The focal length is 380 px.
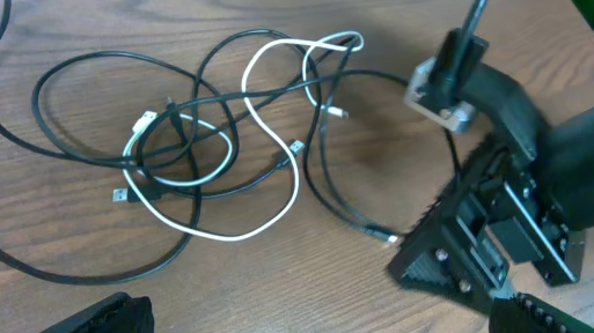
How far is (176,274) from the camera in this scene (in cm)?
32.3

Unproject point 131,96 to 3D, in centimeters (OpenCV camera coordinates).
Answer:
(-16.1, -6.8, 38.3)

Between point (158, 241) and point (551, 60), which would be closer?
point (158, 241)

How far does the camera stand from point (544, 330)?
7.0 cm

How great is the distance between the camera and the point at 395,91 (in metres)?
0.452

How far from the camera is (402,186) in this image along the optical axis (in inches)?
15.77

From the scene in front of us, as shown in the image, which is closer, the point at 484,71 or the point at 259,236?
the point at 484,71

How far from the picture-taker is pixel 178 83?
399 mm

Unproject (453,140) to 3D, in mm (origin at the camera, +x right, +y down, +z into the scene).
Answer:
(188, -31, 440)

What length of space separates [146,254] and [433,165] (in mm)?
308

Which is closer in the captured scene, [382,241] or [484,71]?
[484,71]

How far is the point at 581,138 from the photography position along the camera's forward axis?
16.5cm

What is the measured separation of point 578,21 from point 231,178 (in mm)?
625

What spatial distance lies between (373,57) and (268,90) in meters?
0.146

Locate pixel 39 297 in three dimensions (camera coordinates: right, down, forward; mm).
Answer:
(-198, 102, 298)

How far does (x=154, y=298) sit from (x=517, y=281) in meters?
0.359

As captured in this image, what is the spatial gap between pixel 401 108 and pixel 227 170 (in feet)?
0.714

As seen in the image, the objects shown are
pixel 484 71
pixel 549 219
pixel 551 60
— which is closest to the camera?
pixel 549 219

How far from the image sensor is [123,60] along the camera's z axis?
15.66 inches

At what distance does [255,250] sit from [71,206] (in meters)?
0.160

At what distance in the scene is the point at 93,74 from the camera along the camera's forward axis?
0.385 meters

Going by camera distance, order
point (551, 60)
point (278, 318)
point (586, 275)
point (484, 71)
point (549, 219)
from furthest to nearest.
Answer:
point (551, 60)
point (586, 275)
point (278, 318)
point (484, 71)
point (549, 219)

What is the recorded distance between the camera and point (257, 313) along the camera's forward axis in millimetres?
322
